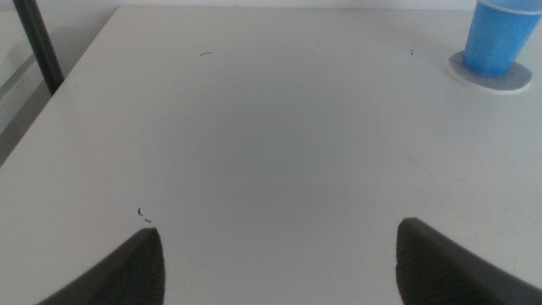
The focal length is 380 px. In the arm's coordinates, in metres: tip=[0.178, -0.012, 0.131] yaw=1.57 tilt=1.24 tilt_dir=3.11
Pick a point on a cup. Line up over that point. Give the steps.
Cup: at (501, 38)
Going straight down, the gripper lands: below the image
Gap right in the image: about 0.237 m
Gap up in the image: about 0.297 m
Image right, in the arm's axes = (cos(yaw), sin(yaw)) = (cos(1.57), sin(1.57)) = (0.001, 1.000)
Image up, in the arm's axes = (-sin(yaw), cos(yaw)) = (-1.000, 0.001)
Move = gap right * image right + gap up * image up = 0.237 * (0.001, 1.000) + 0.297 * (-1.000, 0.001) = (-0.297, 0.237) m
Goal = tip + move = (0.178, -0.012) + (-0.297, 0.237) = (-0.119, 0.225) m
Distance to move = sqrt((-0.297)^2 + 0.237^2) = 0.380 m
Already lined up (within 0.02 m)? 0.380 >= 0.02, so no
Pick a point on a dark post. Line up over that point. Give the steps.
Dark post: at (38, 47)
Going straight down, the gripper lands: below the image
Gap right in the image: about -0.219 m
Gap up in the image: about 0.281 m
Image right, in the arm's axes = (cos(yaw), sin(yaw)) = (cos(1.57), sin(1.57)) = (0.001, 1.000)
Image up, in the arm's axes = (-sin(yaw), cos(yaw)) = (-1.000, 0.001)
Move = gap right * image right + gap up * image up = -0.219 * (0.001, 1.000) + 0.281 * (-1.000, 0.001) = (-0.281, -0.219) m
Goal = tip + move = (0.178, -0.012) + (-0.281, -0.219) = (-0.103, -0.231) m
Distance to move = sqrt((-0.281)^2 + (-0.219)^2) = 0.356 m
Already lined up (within 0.02 m)? 0.356 >= 0.02, so no
